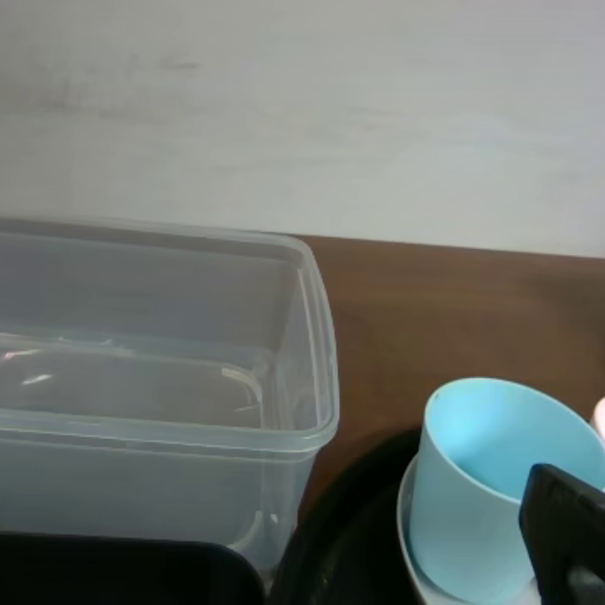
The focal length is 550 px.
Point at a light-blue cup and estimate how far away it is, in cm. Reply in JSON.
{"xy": [501, 429], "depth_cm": 26.6}
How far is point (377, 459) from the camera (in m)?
0.319
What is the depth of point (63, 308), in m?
0.388
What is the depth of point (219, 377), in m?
0.388
